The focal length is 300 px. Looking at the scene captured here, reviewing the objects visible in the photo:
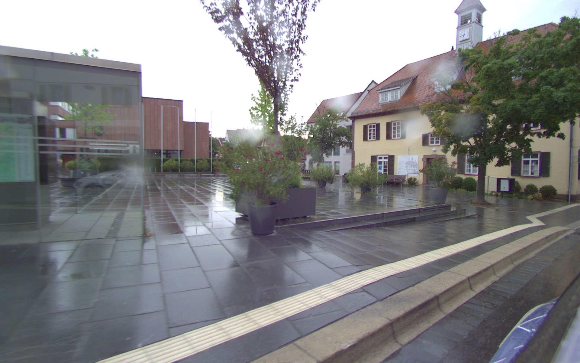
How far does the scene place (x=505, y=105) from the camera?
11.9 meters

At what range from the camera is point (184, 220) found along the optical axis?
6893 millimetres

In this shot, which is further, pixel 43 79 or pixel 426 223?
pixel 426 223

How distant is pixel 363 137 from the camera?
3020 centimetres

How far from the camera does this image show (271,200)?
6.58 metres

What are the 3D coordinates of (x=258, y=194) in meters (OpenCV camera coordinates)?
(-0.54, 0.30, 5.81)

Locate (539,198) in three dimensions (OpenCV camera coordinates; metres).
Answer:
(15.16, 1.15, 17.91)

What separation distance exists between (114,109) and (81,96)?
37.4 metres

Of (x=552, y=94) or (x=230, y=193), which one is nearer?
(x=230, y=193)

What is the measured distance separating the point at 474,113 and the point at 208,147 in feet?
128

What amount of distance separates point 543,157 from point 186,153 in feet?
132

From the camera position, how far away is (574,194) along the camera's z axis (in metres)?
17.5

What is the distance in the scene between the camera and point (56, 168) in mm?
6446

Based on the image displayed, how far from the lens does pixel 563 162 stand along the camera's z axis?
1820 cm

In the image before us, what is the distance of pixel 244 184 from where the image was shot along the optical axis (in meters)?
5.61

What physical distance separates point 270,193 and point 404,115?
2378 centimetres

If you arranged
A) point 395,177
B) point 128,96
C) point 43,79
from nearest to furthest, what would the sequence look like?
point 43,79, point 128,96, point 395,177

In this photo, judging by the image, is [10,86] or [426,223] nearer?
[10,86]

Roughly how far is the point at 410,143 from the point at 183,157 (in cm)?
2846

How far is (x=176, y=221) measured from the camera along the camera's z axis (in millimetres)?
6753

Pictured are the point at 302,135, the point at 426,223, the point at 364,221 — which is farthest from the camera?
the point at 302,135

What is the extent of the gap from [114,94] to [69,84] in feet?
3.26

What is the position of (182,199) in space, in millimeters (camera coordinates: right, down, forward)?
(-3697, 728, 10671)
